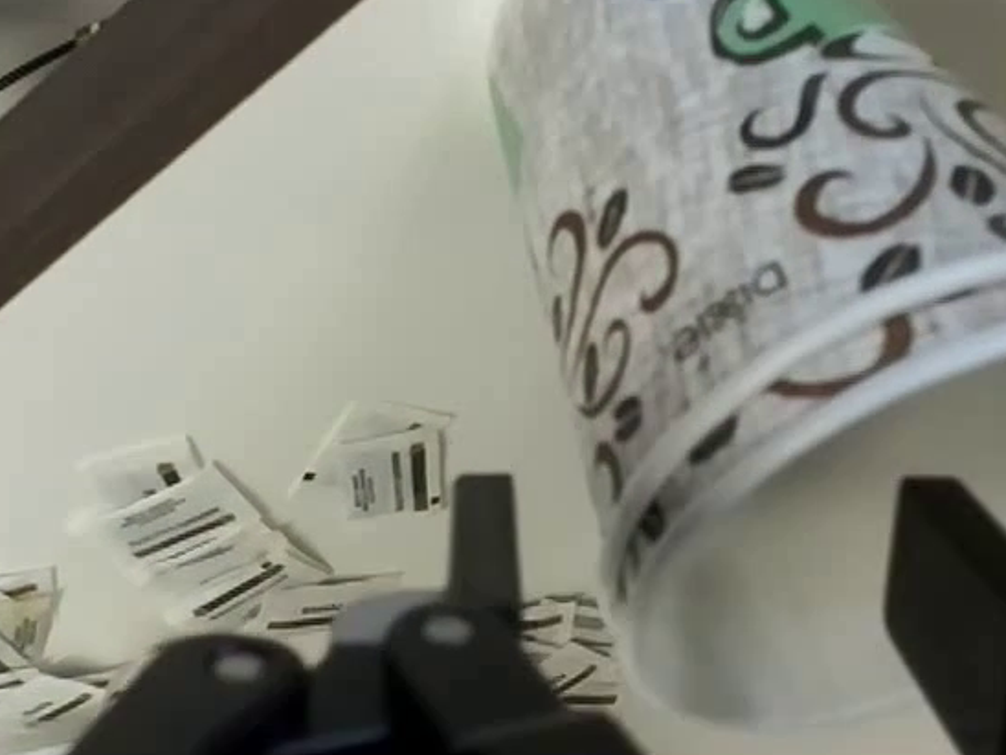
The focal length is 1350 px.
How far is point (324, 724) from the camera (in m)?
0.12
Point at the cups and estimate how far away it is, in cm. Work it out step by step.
Pixel: (782, 160)
Endpoints: (600, 563), (989, 106)
Apparent size = √((989 − 600)² + (563 − 106)²) = 600 px
Physical size ≈ 7.9 cm
Distance = focal length × physical size / apparent size = 1350 × 7.9 / 600 = 17.8 cm
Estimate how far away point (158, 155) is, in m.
0.25
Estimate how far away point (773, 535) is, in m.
0.20
